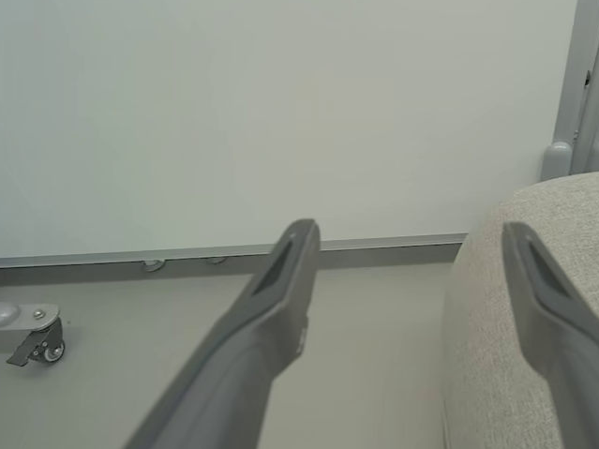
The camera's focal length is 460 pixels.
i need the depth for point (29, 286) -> about 88.8 cm
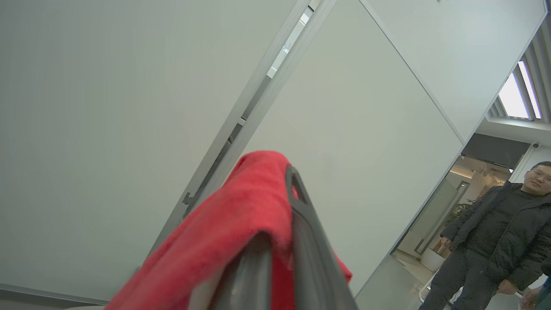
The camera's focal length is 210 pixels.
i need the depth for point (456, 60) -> about 79.3 cm
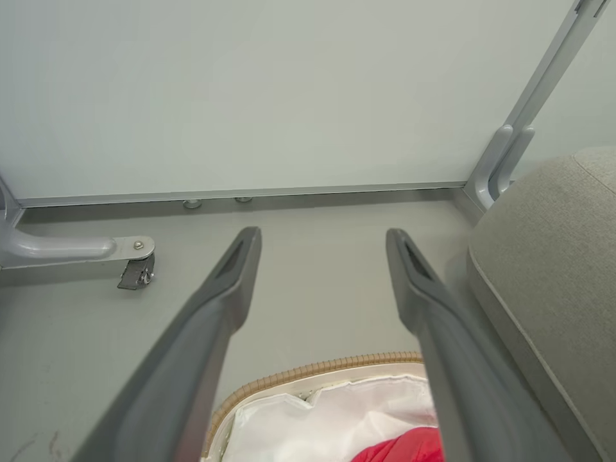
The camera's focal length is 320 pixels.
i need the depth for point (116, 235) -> about 59.3 cm
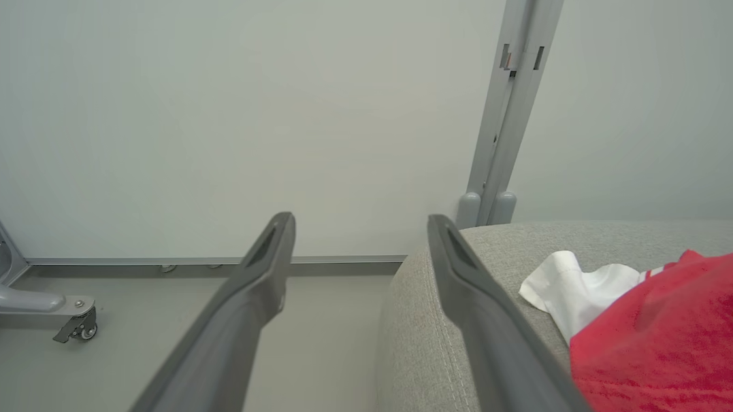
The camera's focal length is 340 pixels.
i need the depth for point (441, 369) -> about 26.3 cm
